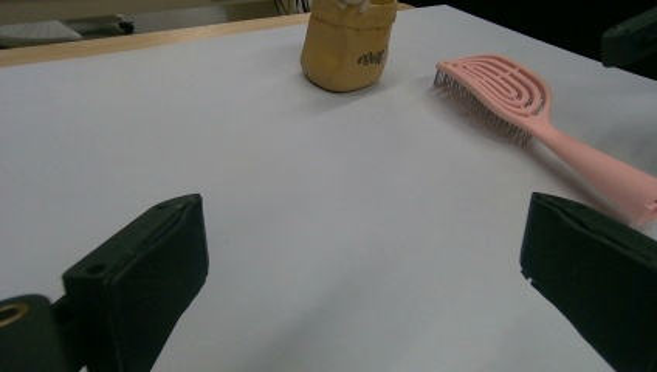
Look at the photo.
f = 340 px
I want to know how far pixel column 609, row 148 is from the camera.
31 centimetres
I need to know which is nearer the camera, pixel column 364, row 67 or pixel column 98, row 166.
Pixel column 98, row 166
Camera-to-pixel column 324, row 22 range?
29 centimetres
